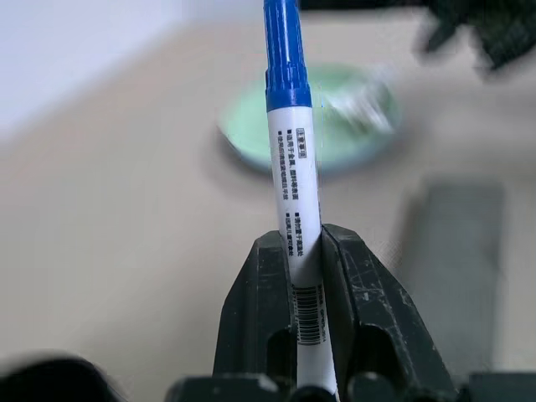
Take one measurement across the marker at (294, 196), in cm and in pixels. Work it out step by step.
Actual size: about 1.2 cm
Opposite edges: (277, 198), (317, 195)
Size in pixels = sqrt((317 - 277)^2 + (198 - 195)^2) = 40 px
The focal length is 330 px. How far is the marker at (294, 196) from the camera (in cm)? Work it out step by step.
Depth = focal length * actual size / size in pixels = 330 * 1.2 / 40 = 9.9 cm
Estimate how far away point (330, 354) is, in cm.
9.9
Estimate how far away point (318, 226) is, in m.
0.095
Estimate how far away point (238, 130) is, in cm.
38.4
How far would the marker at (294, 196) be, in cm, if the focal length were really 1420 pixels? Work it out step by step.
Depth = focal length * actual size / size in pixels = 1420 * 1.2 / 40 = 42.6 cm
